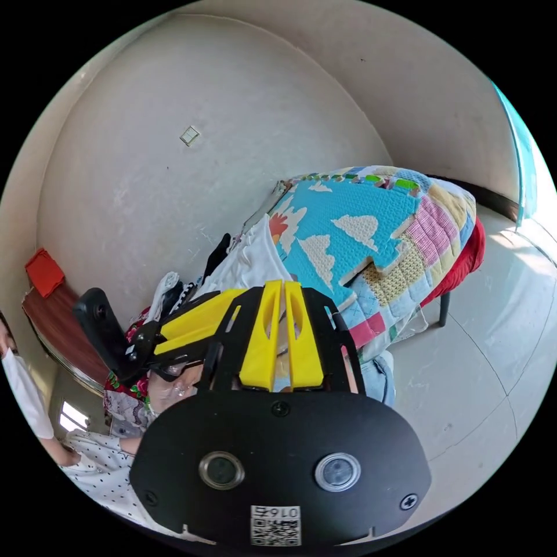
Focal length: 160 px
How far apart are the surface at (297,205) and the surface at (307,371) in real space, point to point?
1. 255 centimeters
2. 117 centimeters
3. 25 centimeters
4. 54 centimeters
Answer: 4
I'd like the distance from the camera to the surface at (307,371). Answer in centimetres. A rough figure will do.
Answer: 6 centimeters
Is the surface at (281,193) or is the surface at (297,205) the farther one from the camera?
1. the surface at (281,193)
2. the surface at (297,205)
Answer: 1
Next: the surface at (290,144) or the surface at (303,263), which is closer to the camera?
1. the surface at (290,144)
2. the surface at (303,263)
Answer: 2
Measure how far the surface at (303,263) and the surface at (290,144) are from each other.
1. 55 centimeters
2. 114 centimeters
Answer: 2
